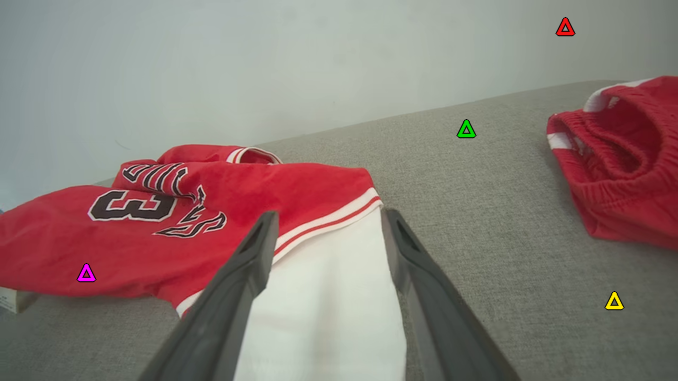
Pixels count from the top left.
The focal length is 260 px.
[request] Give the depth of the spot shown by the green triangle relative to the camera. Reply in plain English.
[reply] About 10.7 in from the camera.
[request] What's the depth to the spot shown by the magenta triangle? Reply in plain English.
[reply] 8.1 in.
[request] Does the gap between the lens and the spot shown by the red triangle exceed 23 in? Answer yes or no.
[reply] no
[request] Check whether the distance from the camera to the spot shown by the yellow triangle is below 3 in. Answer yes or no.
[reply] no
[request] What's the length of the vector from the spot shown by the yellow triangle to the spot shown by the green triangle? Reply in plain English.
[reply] Around 7.6 in.
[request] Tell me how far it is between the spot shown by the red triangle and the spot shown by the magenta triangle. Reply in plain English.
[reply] Somewhere around 26.5 in.
